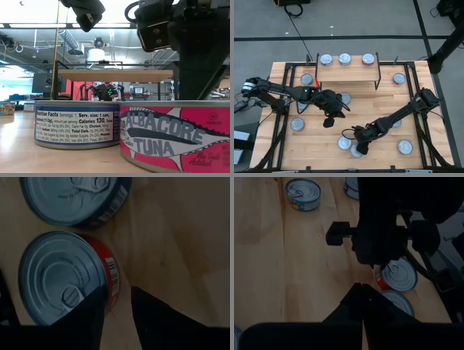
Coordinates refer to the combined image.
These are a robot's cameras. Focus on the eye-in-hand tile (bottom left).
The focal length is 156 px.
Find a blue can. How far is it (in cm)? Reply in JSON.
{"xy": [76, 196], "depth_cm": 10.5}
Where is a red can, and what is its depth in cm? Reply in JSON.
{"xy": [61, 277], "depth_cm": 12.1}
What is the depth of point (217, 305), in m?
0.11
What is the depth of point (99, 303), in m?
0.08
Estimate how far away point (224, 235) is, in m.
0.10
